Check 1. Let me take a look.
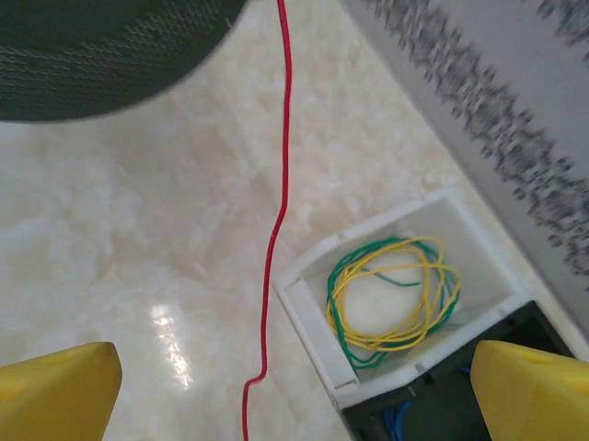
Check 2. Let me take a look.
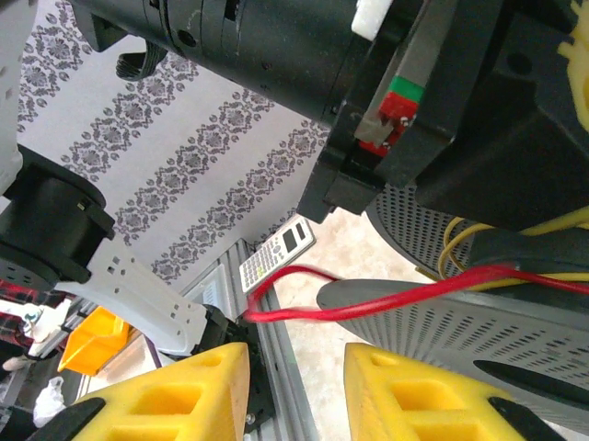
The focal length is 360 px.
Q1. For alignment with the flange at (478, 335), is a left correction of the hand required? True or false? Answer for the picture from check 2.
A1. false

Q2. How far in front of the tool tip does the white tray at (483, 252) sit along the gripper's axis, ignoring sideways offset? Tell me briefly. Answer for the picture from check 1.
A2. 206 mm ahead.

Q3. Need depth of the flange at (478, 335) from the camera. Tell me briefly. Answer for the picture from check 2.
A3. I'd estimate 111 mm.

